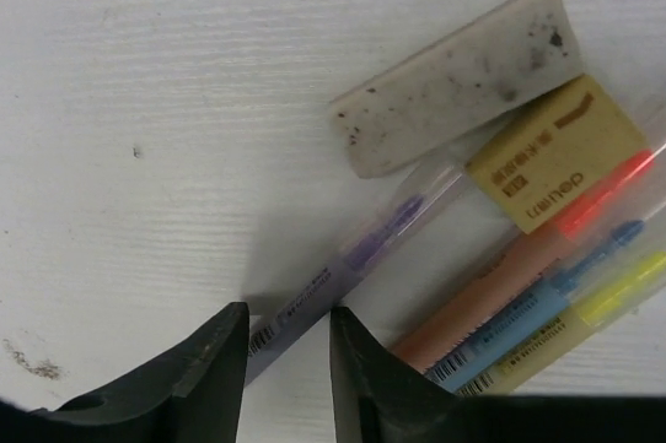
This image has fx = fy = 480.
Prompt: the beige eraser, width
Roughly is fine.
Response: ~0.02 m

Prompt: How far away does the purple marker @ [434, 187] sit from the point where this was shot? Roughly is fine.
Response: ~0.12 m

